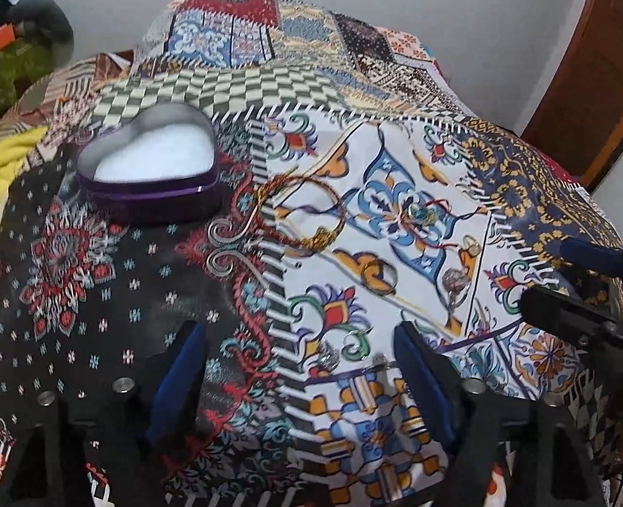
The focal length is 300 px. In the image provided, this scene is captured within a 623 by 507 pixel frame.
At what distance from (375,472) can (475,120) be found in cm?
41.9

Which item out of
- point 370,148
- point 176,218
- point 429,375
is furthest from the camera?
point 370,148

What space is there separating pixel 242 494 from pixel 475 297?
17.7 cm

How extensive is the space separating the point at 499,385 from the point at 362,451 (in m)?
0.096

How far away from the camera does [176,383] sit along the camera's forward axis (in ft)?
0.246

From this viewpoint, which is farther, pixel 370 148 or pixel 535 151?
pixel 535 151

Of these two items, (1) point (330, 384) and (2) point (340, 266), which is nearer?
(1) point (330, 384)

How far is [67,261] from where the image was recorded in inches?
5.27

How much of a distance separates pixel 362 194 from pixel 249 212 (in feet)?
0.276

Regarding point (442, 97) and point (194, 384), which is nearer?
point (194, 384)

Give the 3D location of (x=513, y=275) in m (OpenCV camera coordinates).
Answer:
(0.155, 0.017, 0.188)

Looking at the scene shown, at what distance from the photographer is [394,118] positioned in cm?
25.2

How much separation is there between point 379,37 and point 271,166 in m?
0.669

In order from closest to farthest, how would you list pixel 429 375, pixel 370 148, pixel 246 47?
1. pixel 429 375
2. pixel 370 148
3. pixel 246 47

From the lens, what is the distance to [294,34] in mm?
526

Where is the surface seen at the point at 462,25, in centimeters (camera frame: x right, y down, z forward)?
(87.6, -127.8, 113.0)

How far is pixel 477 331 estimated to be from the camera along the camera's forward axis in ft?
0.525

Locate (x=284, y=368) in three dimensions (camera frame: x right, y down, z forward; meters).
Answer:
(-0.012, 0.052, 0.127)

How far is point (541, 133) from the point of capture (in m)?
1.464

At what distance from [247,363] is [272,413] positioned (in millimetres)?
25

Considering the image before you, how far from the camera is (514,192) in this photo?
0.731 feet

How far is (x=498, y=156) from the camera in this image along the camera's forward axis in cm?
25.9

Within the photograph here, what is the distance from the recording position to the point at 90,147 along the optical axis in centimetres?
14.8
